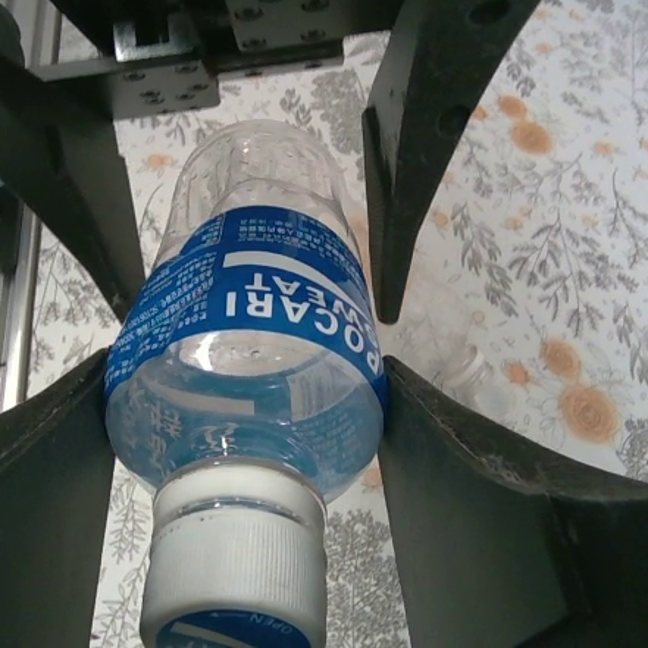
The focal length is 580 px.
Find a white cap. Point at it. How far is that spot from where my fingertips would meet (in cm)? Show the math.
Where the fingertips would meet: pixel (250, 367), depth ≈ 14.9 cm
White cap: pixel (232, 567), depth ≈ 8.6 cm
Forward = object depth − fingertip depth = 8.6 − 14.9 = -6.3 cm
Right of the fingertips ≈ -0.2 cm
Down from the fingertips ≈ 2.2 cm
Straight-line distance = √(forward² + right² + down²) = √((-6.3)² + (-0.2)² + 2.2²) = 6.7 cm
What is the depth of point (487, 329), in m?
0.425
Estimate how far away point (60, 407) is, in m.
0.103
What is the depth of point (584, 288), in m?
0.450
